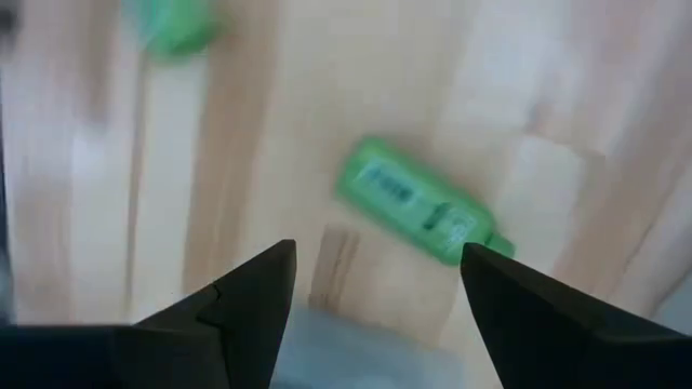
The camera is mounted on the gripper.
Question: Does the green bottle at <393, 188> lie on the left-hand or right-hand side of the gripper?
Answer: right

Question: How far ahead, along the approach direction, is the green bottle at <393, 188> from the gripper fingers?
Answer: 6.8 centimeters

